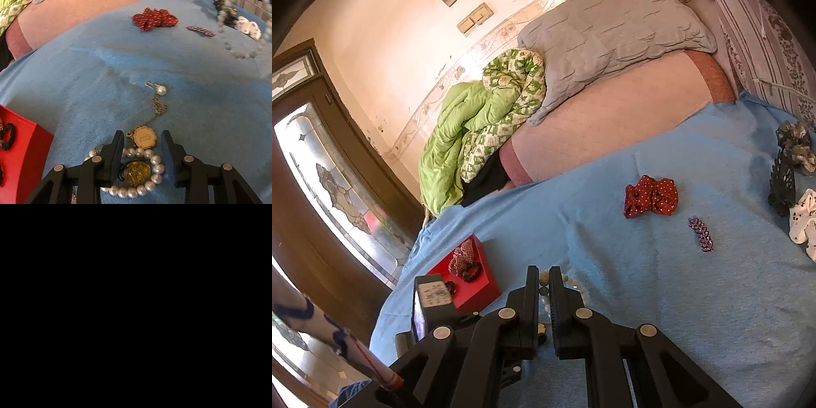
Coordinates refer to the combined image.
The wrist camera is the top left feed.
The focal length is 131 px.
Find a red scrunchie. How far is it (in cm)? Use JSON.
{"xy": [155, 19], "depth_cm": 22.9}
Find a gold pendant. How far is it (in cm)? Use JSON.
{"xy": [144, 137], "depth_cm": 12.4}
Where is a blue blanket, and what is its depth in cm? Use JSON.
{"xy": [217, 96], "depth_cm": 14.5}
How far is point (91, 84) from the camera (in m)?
0.18
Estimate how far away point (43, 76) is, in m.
0.21
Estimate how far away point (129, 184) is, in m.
0.10
